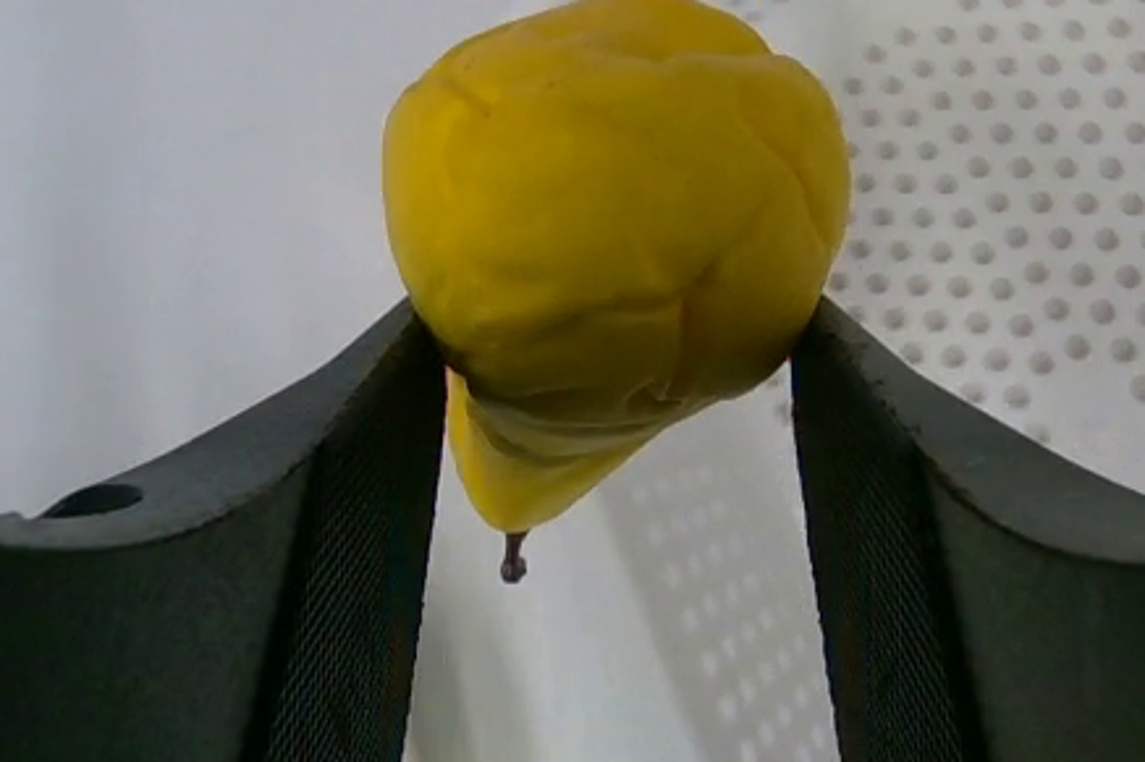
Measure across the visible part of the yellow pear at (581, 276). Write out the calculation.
Real span ≈ 5.6 cm
Edge pixels: (431, 327), (849, 187)
Span in the image = √((849 − 431)² + (327 − 187)²) = 441 px
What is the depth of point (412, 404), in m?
0.121
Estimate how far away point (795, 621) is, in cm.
32.1
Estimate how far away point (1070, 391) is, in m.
0.303
